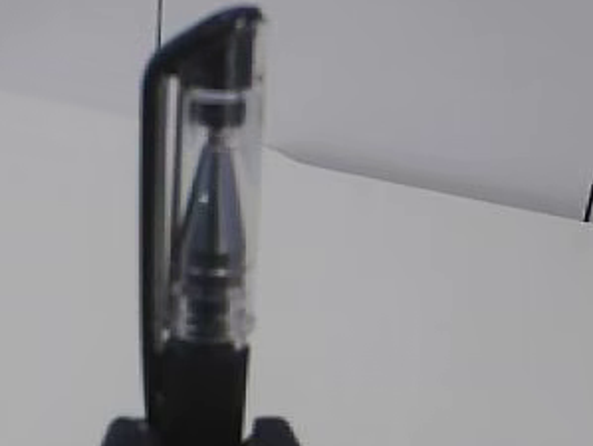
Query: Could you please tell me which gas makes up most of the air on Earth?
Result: Nitrogen
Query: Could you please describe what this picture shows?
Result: A black pen with a partly clear cap is seen against a plain pale background, with two dark gripper tips at the bottom edge.
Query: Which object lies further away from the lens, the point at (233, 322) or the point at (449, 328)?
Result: The point at (449, 328)
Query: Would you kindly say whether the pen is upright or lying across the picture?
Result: Upright in the picture
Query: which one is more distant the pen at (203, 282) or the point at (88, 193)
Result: The point at (88, 193)
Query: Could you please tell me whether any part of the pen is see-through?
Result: Yes, part of the pen's cap is see-through.
